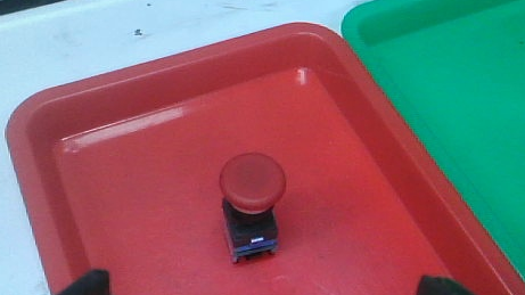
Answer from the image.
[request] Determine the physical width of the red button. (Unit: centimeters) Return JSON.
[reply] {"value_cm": 3.7}
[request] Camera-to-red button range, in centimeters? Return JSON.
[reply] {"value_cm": 31.5}
